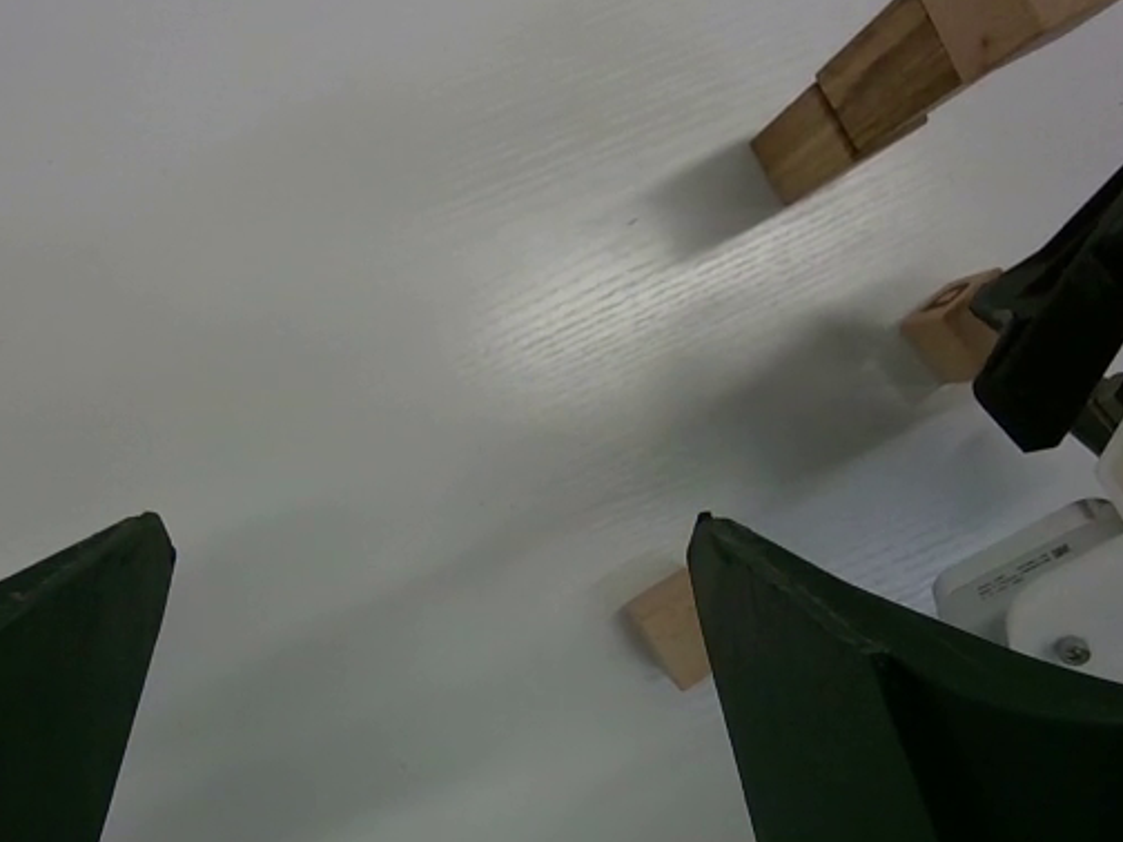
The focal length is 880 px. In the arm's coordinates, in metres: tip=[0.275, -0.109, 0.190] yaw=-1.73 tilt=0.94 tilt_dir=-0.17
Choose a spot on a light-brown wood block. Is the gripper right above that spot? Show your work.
Light-brown wood block: pixel (954, 341)
Spot straight below the gripper: (436, 506)
Error right in the image ≈ 0.190 m
Error up in the image ≈ 0.060 m
Image right, in the arm's axes = (cos(yaw), sin(yaw)) = (cos(-1.73), sin(-1.73)) = (-0.159, -0.987)
Image up, in the arm's axes = (-sin(yaw), cos(yaw)) = (0.987, -0.159)
Move = error right × image right + error up × image up = 0.190 × (-0.159, -0.987) + 0.060 × (0.987, -0.159) = (0.029, -0.197) m
Target = tip + move = (0.275, -0.109) + (0.029, -0.197) = (0.304, -0.306) m
Length of the move = √(0.029² + (-0.197)²) = 0.199 m
Lined up (within 0.02 m)? 0.199 ≥ 0.02, so no
